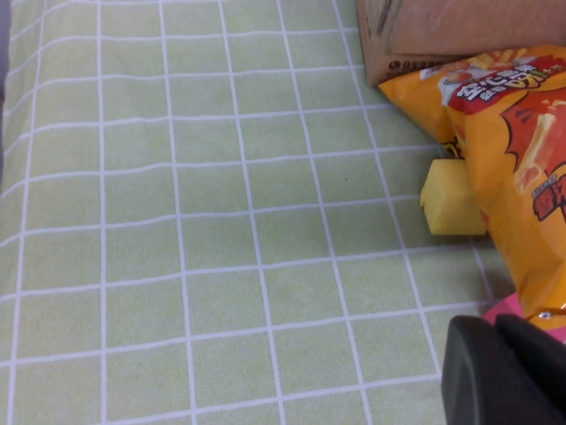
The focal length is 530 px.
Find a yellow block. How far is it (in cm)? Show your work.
Pixel: (450, 199)
Edge pixels: (434, 159), (459, 235)
Size in pixels = sqrt((459 - 434)^2 + (235 - 159)^2) = 80 px
True size ≈ 5.3 cm
Depth = focal length * true size / size in pixels = 530 * 5.3 / 80 = 35.1 cm
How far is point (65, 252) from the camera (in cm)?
33.9
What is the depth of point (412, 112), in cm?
38.0
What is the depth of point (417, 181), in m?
0.39
